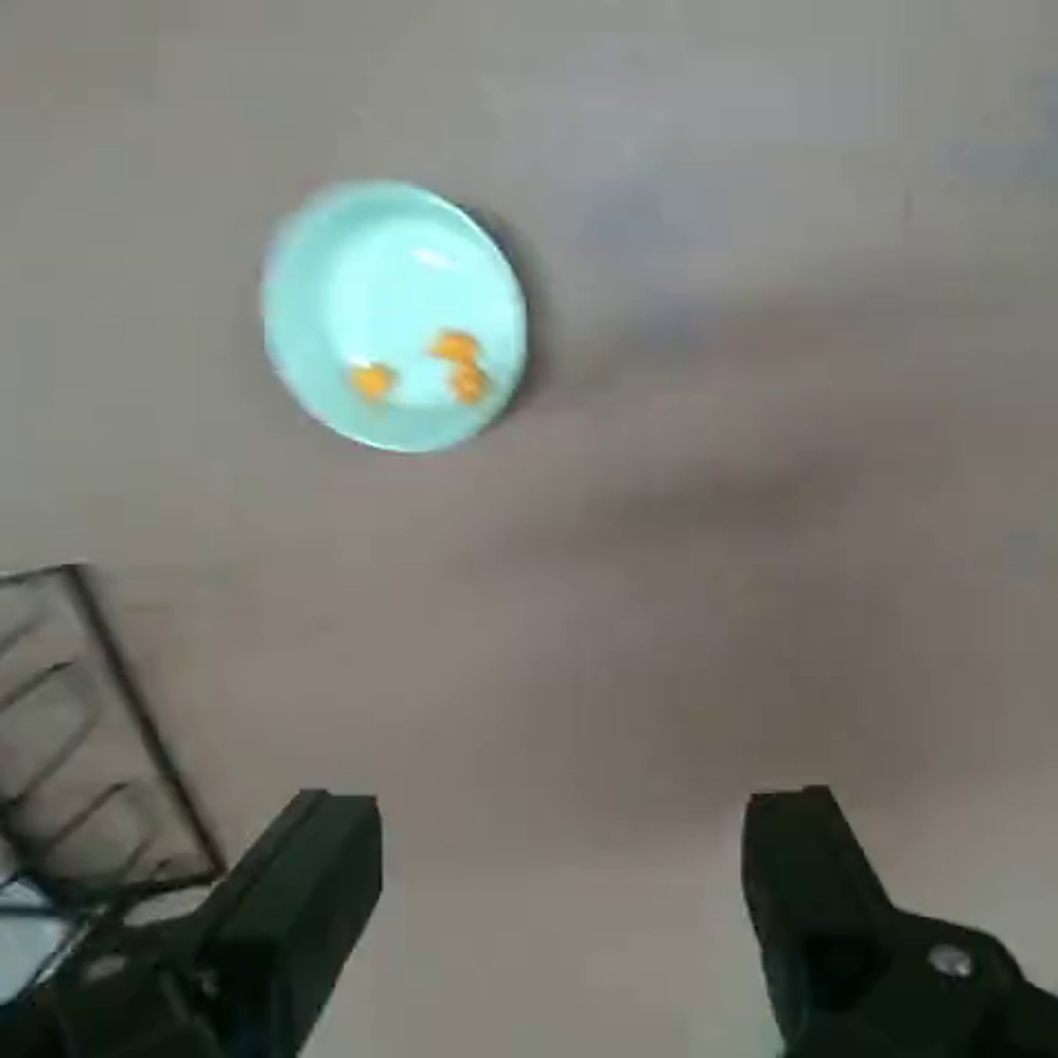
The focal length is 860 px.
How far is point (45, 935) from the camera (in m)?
0.560
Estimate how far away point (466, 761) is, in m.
0.522
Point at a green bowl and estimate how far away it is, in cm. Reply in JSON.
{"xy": [380, 265], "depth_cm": 42.2}
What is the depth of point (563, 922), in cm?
56.0
